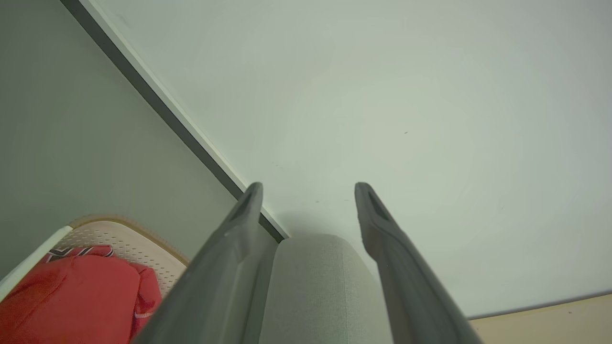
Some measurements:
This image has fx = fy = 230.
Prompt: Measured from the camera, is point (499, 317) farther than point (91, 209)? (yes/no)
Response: Yes.

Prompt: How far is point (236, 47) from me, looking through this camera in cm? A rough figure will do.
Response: Its depth is about 51 cm.

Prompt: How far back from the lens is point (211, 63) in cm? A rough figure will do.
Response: Close to 53 cm.

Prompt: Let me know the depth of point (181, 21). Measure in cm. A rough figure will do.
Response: Estimated at 48 cm.

